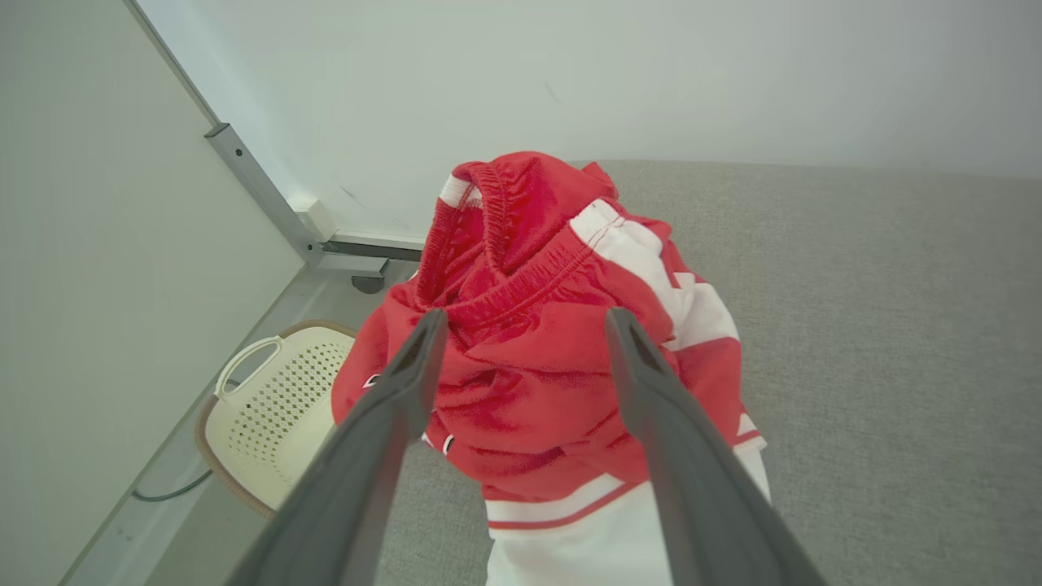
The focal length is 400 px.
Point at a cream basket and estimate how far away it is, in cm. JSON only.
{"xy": [269, 399], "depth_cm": 63.1}
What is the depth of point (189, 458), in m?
0.658
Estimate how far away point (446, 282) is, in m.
0.230
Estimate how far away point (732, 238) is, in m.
0.304
